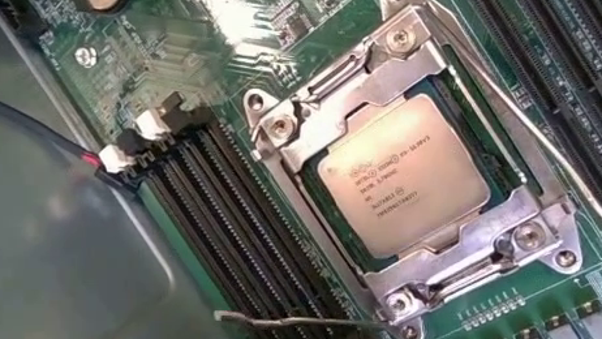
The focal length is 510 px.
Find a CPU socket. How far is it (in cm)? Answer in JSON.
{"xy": [421, 185], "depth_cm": 15.7}
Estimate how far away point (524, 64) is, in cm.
14.4
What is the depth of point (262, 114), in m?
0.174
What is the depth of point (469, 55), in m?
0.144
